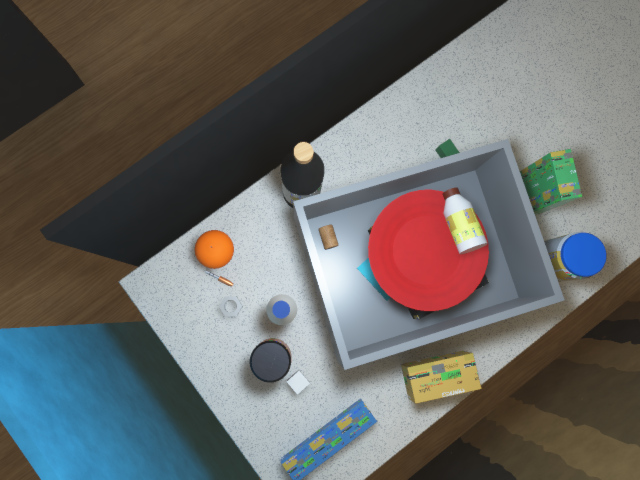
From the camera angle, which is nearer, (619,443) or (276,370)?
(276,370)

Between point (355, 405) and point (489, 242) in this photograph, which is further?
point (489, 242)

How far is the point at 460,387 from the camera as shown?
1.09m

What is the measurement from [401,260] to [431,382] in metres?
0.23

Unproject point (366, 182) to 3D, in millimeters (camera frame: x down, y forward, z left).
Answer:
(-101, 1030, -81)

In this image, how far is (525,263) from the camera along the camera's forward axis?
1.10 m

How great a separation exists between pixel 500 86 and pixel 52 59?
4.647ft

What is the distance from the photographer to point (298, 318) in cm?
116.4

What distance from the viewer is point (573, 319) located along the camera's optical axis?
6.886ft

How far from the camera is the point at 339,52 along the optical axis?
1102 millimetres

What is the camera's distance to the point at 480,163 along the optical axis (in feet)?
3.76

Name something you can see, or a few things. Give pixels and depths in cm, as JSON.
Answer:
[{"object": "block", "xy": [446, 149], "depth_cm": 118.5}, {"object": "can", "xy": [271, 360], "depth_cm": 104.4}]

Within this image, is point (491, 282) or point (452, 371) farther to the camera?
point (491, 282)

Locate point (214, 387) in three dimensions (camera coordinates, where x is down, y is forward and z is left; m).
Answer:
(0.286, 1.141, 0.205)

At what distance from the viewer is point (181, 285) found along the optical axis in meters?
1.16

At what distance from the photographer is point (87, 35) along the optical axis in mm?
2154

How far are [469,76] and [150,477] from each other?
1.02 meters

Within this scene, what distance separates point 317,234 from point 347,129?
228 mm
